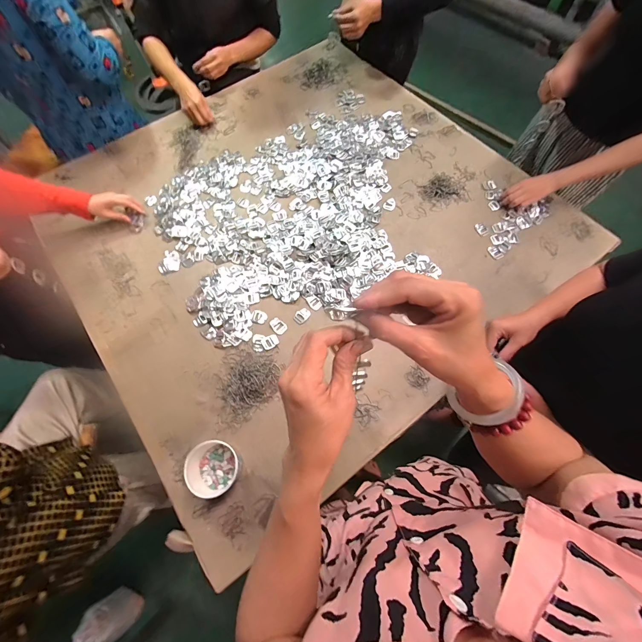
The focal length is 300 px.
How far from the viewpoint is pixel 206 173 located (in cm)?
90.7

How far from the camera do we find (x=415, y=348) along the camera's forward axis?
0.222 meters

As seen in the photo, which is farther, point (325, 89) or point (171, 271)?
point (325, 89)

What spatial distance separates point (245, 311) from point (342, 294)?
0.791 feet

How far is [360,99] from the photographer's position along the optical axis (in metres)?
1.007

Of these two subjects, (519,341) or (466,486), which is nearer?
(466,486)

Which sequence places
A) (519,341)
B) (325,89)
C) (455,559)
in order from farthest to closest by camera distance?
(325,89)
(519,341)
(455,559)

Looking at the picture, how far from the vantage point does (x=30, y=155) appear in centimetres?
112.2

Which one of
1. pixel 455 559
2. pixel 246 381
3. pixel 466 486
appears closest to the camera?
pixel 455 559

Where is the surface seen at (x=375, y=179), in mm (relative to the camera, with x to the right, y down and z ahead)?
(157, -409, 868)

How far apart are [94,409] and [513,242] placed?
1256 mm

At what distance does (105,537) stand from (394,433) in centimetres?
62.7

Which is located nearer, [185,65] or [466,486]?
[466,486]

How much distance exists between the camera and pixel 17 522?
1.591 ft

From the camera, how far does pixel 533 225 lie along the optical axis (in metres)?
0.806

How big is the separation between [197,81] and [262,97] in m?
0.256

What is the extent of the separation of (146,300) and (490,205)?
95.9 centimetres

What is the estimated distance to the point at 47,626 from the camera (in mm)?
894

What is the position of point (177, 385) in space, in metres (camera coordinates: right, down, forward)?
(-0.320, 0.144, 0.671)

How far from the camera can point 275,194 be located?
0.873m

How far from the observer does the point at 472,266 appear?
765mm

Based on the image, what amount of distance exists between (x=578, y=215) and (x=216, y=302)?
3.201 ft

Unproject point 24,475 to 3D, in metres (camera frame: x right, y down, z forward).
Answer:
(-0.484, 0.252, 0.491)
